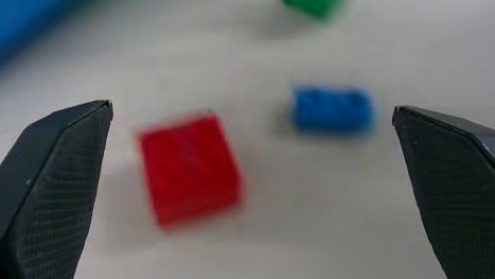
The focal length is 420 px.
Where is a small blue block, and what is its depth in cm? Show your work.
Position in the image: (332, 110)
Edge pixels: (294, 107), (372, 111)
Apparent size = sqrt((372 - 294)**2 + (111 - 107)**2) = 78 px
Actual size ~ 3.1 cm
Depth = focal length * actual size / apparent size = 420 * 3.1 / 78 = 16.7 cm
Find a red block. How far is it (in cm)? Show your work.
Position in the image: (193, 179)
Edge pixels: (177, 124), (202, 215)
Apparent size = sqrt((202 - 177)**2 + (215 - 124)**2) = 94 px
Actual size ~ 3.5 cm
Depth = focal length * actual size / apparent size = 420 * 3.5 / 94 = 15.6 cm
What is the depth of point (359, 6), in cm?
22.3
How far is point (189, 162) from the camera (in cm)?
14.8
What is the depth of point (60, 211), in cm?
7.1
